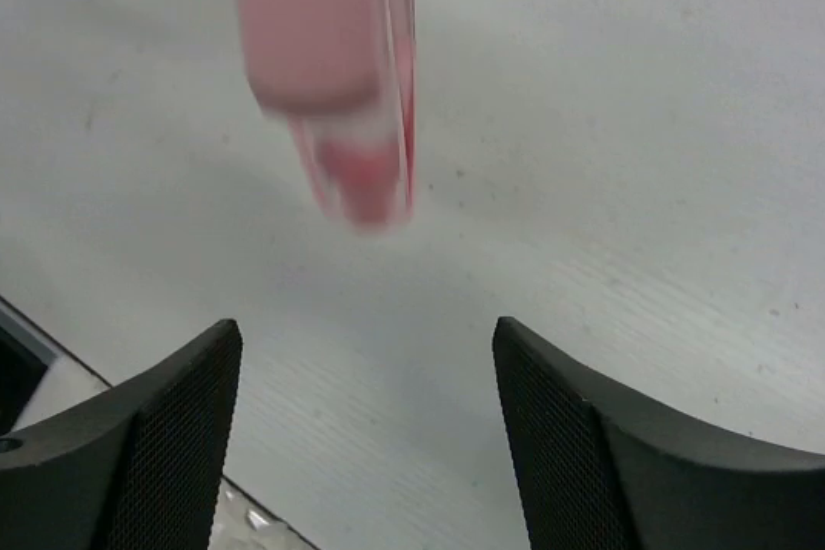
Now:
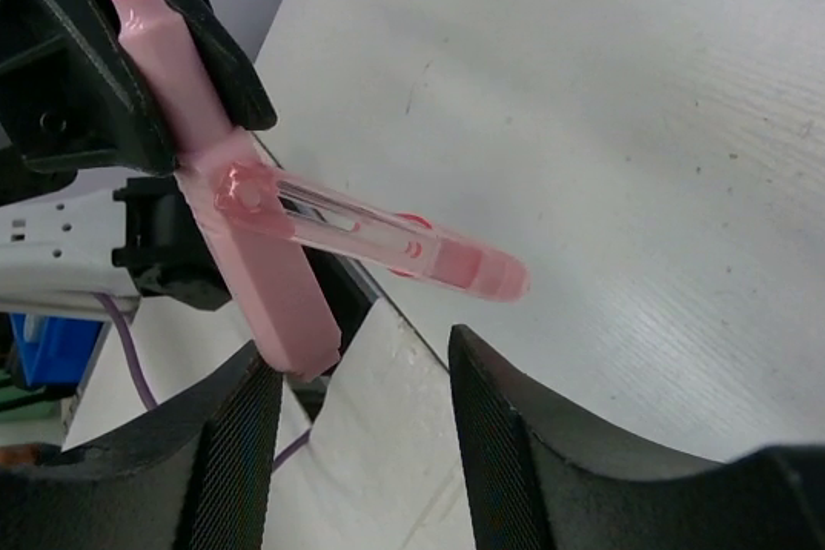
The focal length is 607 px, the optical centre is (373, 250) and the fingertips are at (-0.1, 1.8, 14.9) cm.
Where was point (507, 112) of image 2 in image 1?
[223, 130]
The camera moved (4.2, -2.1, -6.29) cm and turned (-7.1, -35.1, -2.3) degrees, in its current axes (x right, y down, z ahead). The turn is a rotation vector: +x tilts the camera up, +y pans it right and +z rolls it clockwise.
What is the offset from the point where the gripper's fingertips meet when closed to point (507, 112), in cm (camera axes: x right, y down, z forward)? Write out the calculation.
Match in image 1: (223, 130)
Lens distortion: small
Corrected for the turn = (223, 130) rotated by (7.1, 35.1, 2.3) degrees = (618, 41)
Shift in x = 618 - 507 = 111 px
Pixels from centre = 618 - 373 = 245 px
Depth = (focal length * move right - pixels from centre * move ahead) / shift = (607 * 4.2 - 245 * (-6.29)) / 111 = (2549.4 - (-1541.05)) / 111 = 4090.45 / 111 = 36.9 cm
Right of the camera = (x - centre x) * depth / focal length = (507 - 373) * 36.9 / 607 = 8.1 cm
Down from the camera = (y - centre y) * depth / focal length = (112 - 250) * 36.9 / 607 = -8.4 cm
Offset = (right, down, depth) - fingertips = (8.1, -8.4, 36.9) - (-0.1, 1.8, 14.9) = (8.2, -10.2, 22.0) cm
Between the fingers? no
